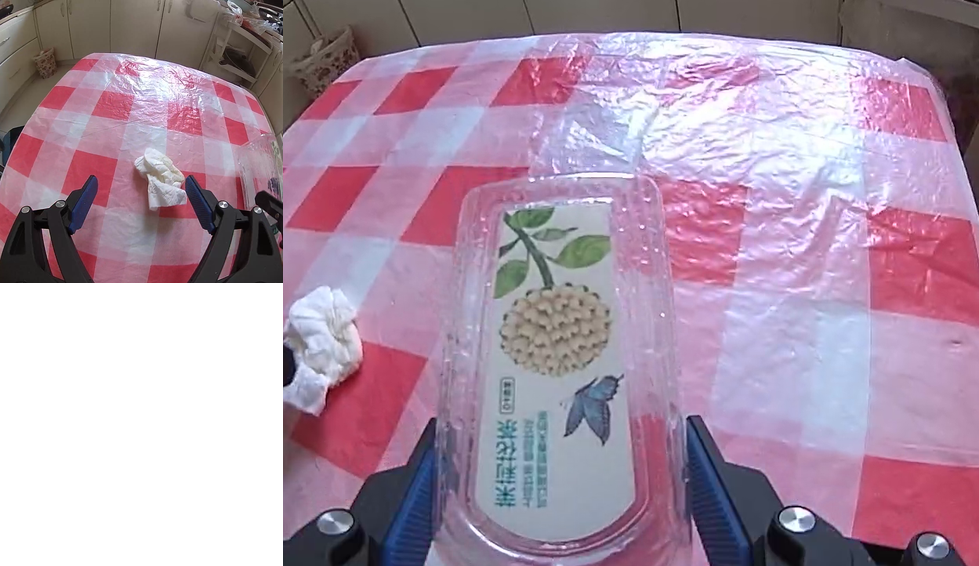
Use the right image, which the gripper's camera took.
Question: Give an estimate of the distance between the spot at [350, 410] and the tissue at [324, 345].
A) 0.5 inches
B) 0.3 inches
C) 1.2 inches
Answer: C

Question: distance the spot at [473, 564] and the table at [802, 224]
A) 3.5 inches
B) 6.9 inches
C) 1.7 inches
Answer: B

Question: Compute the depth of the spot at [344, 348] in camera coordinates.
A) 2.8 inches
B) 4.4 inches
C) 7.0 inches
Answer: C

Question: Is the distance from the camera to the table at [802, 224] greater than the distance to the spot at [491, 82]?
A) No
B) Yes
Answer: A

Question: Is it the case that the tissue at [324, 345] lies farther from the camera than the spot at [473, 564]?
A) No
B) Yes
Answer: B

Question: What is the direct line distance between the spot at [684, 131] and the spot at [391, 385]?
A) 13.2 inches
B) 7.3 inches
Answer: B

